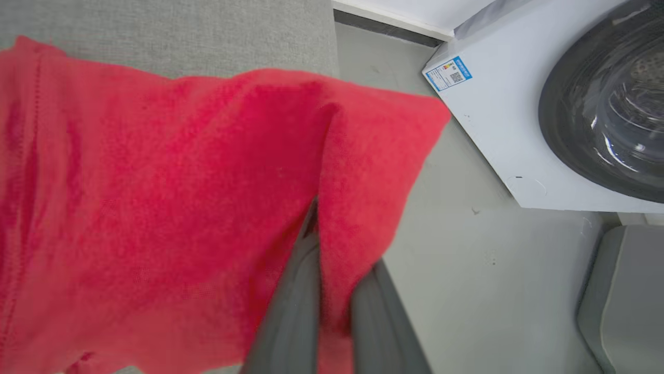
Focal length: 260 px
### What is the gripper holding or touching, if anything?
A piece of red fabric.

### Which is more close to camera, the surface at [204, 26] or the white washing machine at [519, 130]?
The surface at [204, 26].

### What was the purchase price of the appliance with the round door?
The purchase price cannot be determined from the photo.

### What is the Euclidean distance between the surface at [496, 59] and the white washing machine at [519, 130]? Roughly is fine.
20 centimetres.

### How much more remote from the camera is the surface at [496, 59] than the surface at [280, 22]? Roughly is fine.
34 centimetres.

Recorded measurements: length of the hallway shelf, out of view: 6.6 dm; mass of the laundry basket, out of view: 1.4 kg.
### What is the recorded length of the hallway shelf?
The recorded length of the hallway shelf is 6.6 dm.

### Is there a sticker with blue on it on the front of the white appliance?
Yes, there is.

